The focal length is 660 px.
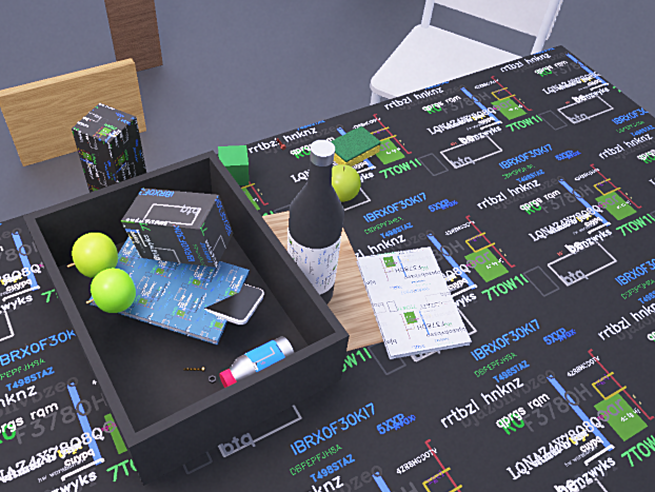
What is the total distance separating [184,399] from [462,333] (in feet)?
1.383

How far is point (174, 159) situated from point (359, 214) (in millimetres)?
1409

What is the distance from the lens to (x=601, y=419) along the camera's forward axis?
94.3 cm

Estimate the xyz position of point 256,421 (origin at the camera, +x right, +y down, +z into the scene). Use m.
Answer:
(-0.096, 0.237, 0.891)

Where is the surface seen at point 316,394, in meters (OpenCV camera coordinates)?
(-0.016, 0.210, 0.934)

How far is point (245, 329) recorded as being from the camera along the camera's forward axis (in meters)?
0.990

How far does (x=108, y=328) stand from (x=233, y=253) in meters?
0.227

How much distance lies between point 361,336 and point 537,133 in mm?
624

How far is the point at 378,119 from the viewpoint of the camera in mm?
1331

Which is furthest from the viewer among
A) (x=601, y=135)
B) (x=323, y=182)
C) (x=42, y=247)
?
(x=601, y=135)

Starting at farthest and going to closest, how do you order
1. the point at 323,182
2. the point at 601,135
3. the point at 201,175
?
the point at 601,135 → the point at 201,175 → the point at 323,182

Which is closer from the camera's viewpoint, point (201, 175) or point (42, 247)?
point (42, 247)

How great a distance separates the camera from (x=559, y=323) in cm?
104.4

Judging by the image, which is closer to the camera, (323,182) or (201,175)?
(323,182)

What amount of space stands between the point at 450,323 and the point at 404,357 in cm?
9.2

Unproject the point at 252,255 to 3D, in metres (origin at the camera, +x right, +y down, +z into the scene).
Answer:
(-0.120, 0.015, 1.052)

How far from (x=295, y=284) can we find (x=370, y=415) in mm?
210

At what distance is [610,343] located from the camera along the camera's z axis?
3.370 ft

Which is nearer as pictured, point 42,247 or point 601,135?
point 42,247

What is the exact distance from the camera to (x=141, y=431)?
2.482 ft

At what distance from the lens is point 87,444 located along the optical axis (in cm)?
86.4

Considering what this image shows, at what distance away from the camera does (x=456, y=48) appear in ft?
7.143

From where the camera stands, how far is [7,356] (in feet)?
3.068
